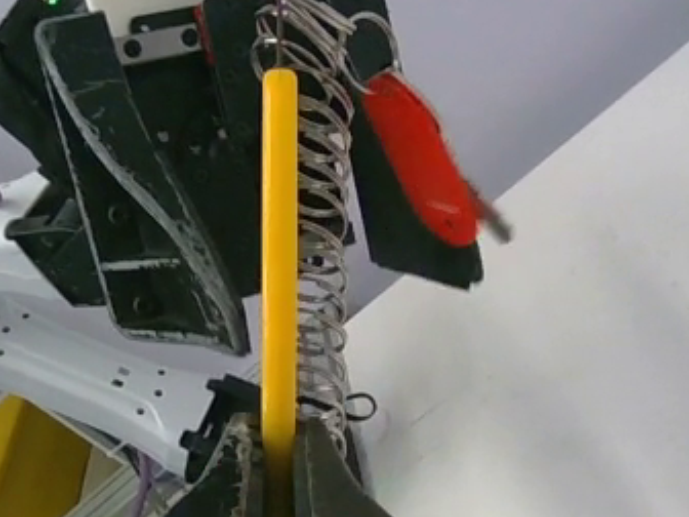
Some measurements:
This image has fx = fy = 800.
<question>How wide should I open the fingers to get around the red tag? [inches] Digits only.</question>
<answer>0.7</answer>
